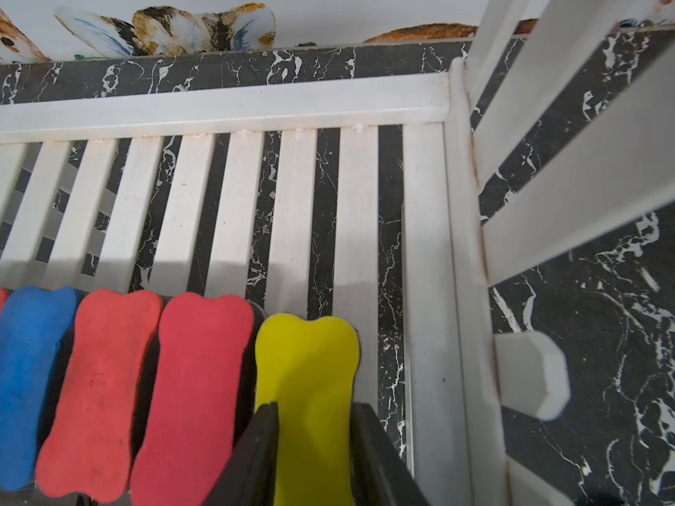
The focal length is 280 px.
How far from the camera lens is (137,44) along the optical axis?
1.290 feet

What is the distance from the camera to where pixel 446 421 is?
0.364 ft

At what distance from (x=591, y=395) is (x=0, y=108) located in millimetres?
449

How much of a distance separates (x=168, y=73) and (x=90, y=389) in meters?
0.395

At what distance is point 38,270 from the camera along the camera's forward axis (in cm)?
14.4

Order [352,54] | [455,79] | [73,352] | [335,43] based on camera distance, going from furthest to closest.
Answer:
[335,43], [352,54], [455,79], [73,352]

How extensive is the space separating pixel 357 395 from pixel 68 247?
0.165 meters

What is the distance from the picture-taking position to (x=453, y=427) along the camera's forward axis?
0.110 m

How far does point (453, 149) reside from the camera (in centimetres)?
13.5

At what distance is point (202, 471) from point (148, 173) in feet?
0.460

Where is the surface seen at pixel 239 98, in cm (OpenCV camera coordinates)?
(-5.5, -8.0, 15.4)

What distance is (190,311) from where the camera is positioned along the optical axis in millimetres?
107

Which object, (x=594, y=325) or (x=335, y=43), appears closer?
(x=594, y=325)

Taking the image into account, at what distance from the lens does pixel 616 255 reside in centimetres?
25.6

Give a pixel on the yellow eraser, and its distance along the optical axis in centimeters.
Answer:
(307, 359), 9.8 centimeters

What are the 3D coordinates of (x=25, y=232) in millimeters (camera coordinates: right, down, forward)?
(-176, -11, 146)

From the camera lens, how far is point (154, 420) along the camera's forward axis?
0.096m

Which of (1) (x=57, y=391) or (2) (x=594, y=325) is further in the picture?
(2) (x=594, y=325)
